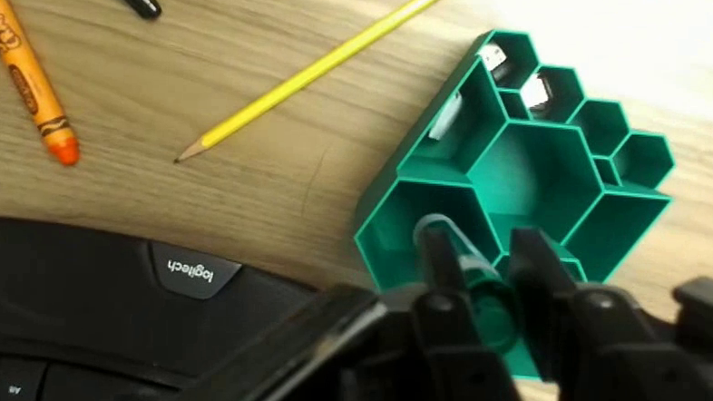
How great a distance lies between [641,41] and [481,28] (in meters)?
0.08

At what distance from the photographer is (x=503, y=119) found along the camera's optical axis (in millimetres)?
289

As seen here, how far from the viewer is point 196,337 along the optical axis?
0.34 m

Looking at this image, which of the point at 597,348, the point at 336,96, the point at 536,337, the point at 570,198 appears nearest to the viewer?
the point at 597,348

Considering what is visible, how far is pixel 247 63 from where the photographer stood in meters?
0.35

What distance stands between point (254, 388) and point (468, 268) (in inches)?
2.53

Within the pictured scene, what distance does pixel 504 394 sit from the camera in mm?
95

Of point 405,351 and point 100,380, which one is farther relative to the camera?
point 100,380

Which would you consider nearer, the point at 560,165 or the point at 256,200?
the point at 560,165

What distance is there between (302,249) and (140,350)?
0.323ft

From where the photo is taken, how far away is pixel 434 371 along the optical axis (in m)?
0.10

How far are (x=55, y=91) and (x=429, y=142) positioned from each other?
0.652 ft

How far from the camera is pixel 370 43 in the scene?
1.142 ft

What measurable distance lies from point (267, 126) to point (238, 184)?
0.117 ft

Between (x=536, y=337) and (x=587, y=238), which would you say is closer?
(x=536, y=337)

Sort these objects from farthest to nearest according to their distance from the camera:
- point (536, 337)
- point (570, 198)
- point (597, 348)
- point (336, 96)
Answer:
point (336, 96)
point (570, 198)
point (536, 337)
point (597, 348)

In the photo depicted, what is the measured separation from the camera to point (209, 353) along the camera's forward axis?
344 millimetres

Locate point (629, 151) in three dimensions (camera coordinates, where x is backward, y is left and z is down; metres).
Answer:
(-0.335, -0.139, -0.025)

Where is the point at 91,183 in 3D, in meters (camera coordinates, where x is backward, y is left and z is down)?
(-0.370, 0.145, -0.009)

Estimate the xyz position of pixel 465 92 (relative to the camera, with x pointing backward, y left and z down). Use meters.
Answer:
(-0.328, -0.054, -0.054)

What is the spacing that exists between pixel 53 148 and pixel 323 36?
0.497 feet

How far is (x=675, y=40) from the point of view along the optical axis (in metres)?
0.34

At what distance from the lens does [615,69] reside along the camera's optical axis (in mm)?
346
